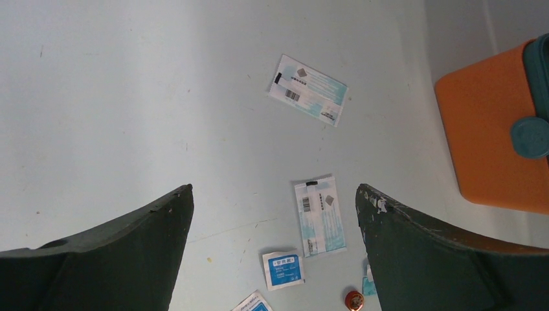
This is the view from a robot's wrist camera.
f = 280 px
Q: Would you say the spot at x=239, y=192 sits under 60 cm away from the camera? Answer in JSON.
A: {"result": true}
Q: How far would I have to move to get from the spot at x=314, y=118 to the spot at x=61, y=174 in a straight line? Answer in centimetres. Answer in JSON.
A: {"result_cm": 29.8}
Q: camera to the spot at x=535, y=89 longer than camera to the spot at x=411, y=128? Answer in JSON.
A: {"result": false}
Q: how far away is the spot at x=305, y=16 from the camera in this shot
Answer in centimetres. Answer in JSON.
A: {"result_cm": 37.8}
